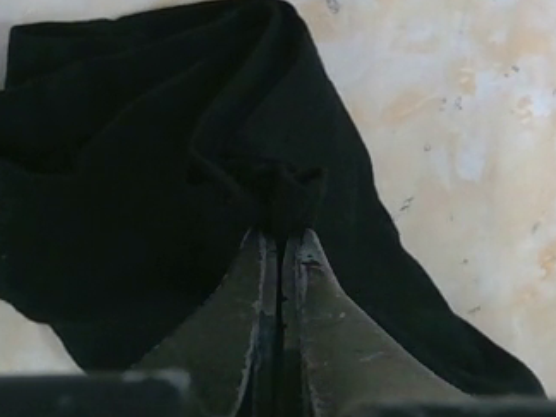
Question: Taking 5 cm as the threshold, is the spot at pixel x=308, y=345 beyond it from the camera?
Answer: Yes.

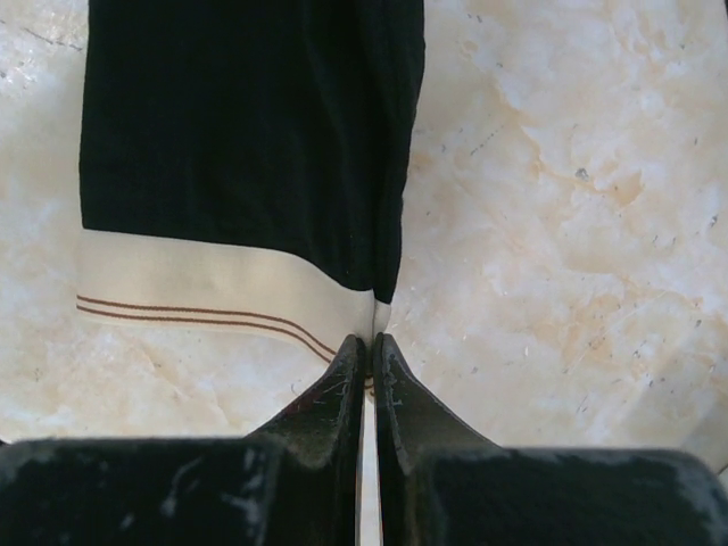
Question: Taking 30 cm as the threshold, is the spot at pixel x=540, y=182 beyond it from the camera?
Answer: No.

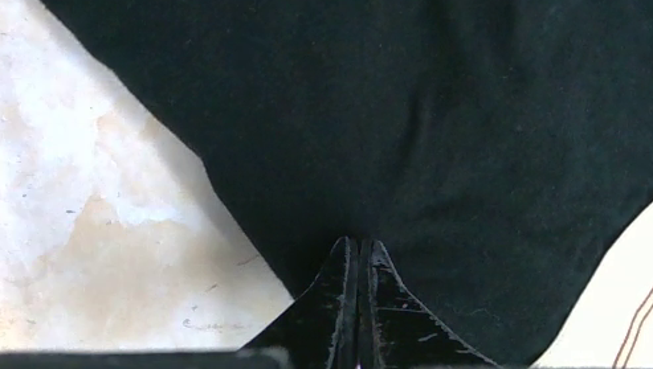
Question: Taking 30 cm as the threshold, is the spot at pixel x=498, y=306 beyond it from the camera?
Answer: No.

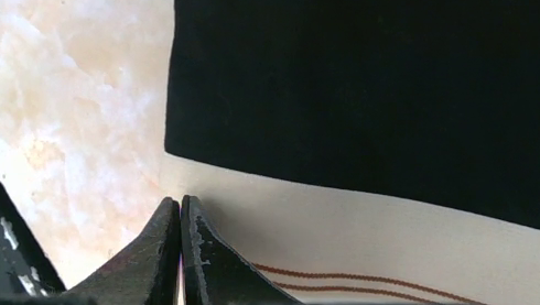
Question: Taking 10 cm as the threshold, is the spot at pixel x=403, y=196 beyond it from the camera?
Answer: Yes.

